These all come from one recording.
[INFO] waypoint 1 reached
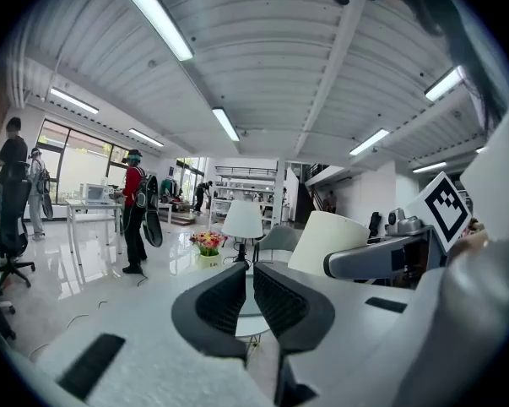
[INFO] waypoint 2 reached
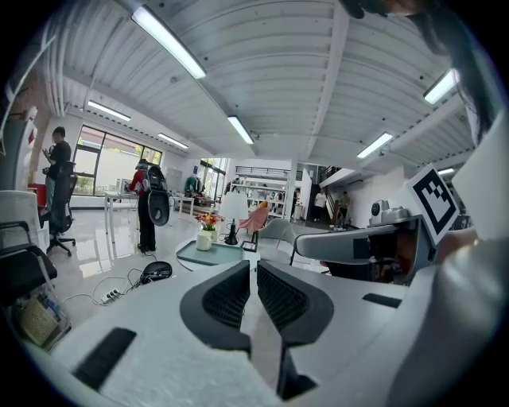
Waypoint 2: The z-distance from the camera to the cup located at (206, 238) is 0.61 m.
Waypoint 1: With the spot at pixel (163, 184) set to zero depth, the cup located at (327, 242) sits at -4.46 m.
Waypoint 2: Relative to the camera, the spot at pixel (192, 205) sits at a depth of 3.34 m.
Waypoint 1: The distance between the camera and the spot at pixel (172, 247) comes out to 2.18 m.
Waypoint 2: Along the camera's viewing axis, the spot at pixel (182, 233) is 2.54 m out.
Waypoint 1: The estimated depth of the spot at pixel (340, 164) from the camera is 3.90 m.
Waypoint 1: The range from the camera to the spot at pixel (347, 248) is 0.11 m.
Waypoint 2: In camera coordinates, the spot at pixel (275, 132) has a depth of 2.89 m.
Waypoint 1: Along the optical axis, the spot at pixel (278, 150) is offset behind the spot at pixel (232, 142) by 0.73 m.
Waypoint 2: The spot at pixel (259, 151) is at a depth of 4.34 m.
